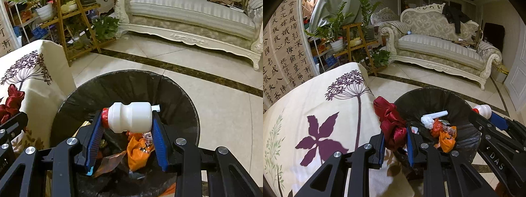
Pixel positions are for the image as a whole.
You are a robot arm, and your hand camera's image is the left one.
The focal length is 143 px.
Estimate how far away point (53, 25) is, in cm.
130.4
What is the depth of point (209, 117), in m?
0.775
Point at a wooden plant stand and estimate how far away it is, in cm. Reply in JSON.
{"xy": [85, 17], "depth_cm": 111.9}
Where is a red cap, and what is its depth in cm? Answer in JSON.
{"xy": [105, 117], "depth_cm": 10.9}
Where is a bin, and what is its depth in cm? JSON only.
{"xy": [180, 96], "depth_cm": 26.7}
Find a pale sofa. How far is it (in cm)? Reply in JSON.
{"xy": [196, 11], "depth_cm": 102.5}
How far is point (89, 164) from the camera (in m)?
0.065
